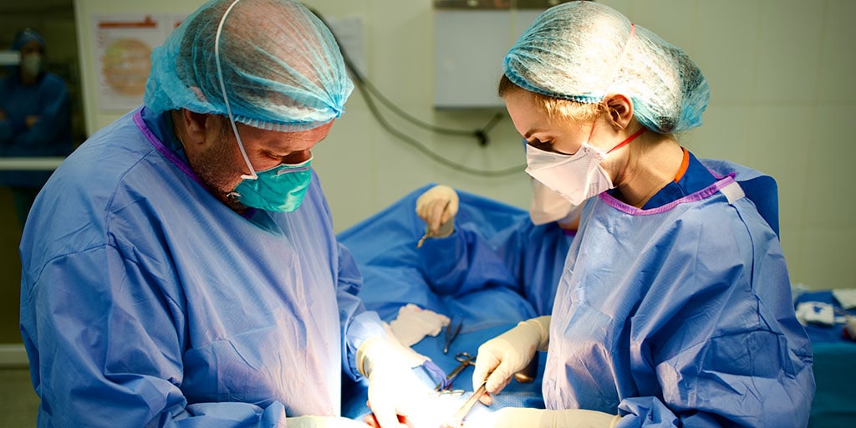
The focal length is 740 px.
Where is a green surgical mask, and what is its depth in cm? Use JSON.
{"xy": [276, 187], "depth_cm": 110.0}
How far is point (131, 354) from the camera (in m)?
0.950
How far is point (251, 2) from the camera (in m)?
1.021
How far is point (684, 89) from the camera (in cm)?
112.0
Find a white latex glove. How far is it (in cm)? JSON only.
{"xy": [509, 354], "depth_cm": 130.9}
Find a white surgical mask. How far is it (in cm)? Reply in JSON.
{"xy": [573, 170], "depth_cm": 115.1}
